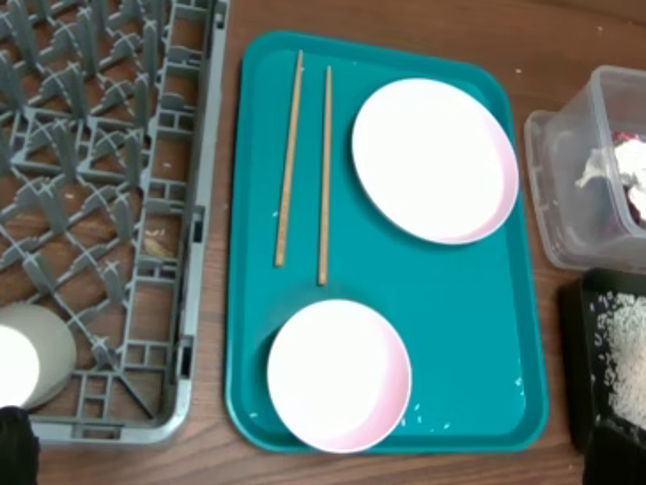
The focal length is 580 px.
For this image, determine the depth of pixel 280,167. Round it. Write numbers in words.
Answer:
Twenty-two inches.
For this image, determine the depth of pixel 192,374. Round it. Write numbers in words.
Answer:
Fifteen inches.
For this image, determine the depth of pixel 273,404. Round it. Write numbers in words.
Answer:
Nineteen inches.
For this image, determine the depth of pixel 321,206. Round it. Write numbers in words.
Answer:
Twenty-two inches.
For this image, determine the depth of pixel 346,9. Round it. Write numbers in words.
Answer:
Twenty-five inches.
